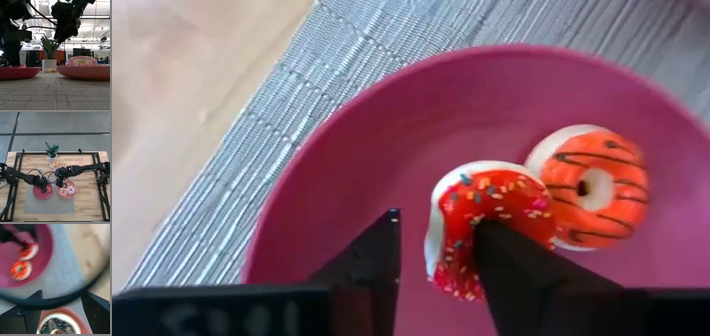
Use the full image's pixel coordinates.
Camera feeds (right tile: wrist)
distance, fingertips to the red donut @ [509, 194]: 2.9 cm.
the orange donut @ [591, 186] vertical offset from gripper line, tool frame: 1.1 cm up.
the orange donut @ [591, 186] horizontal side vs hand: Right.
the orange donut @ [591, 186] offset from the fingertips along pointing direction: 0.9 cm.
